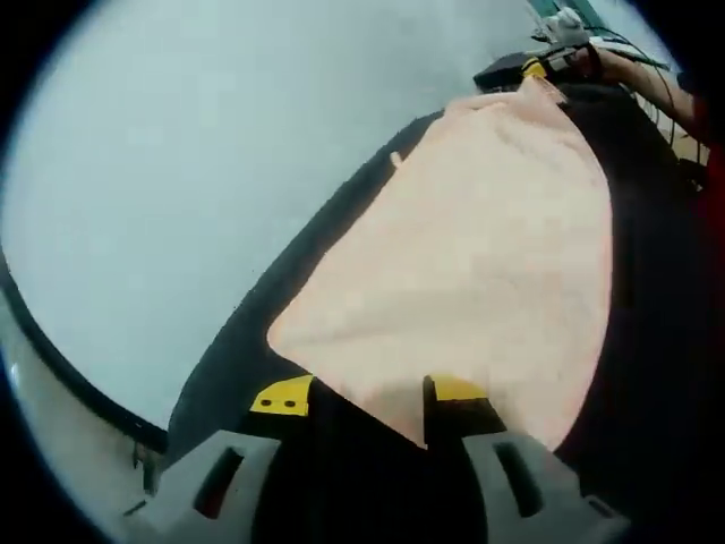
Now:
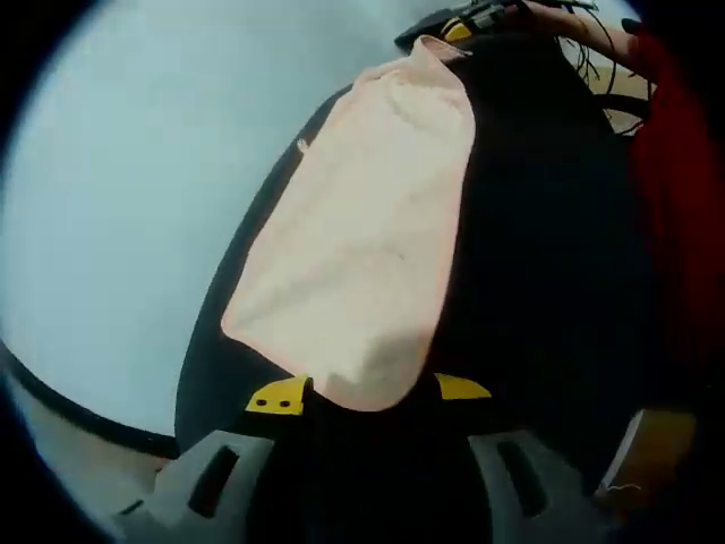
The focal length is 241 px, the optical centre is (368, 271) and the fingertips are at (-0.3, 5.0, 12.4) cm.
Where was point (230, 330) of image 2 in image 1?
[279, 347]
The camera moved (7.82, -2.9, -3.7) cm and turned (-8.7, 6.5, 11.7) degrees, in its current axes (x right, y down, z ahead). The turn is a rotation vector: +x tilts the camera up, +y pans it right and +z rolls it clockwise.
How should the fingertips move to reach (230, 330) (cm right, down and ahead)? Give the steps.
Match in image 1: (279, 347)
Lens distortion: too large to triangulate
Depth ~ 28.5 cm
Right of the camera ~ -19.0 cm
Down from the camera ~ 8.1 cm
From the fingertips = (right, down, depth) - fingertips = (-19.0, 8.1, 28.5) - (-0.3, 5.0, 12.4) = (-18.7, 3.1, 16.1) cm
Between the fingers? no
